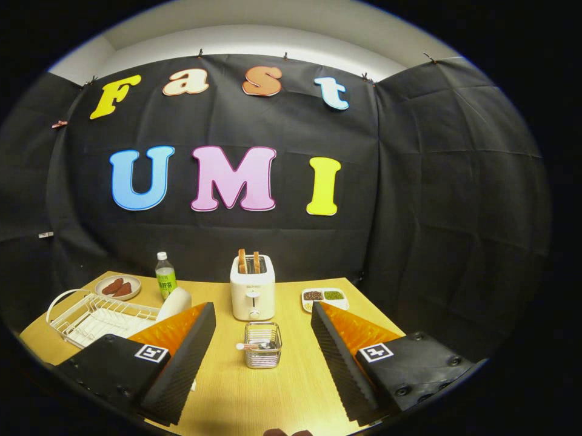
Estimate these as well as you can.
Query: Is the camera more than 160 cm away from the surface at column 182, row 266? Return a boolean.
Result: false
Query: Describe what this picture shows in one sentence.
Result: A two-jawed gripper reaches over a wooden table holding a white toaster with bread in it, a bottle, a wire basket, a rack and some dishes, in front of a black cloth backdrop with colourful letters.
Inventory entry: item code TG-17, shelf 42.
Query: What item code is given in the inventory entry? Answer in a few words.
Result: Item code TG-17
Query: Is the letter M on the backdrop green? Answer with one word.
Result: No
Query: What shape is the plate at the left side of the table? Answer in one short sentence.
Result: The plate is round.
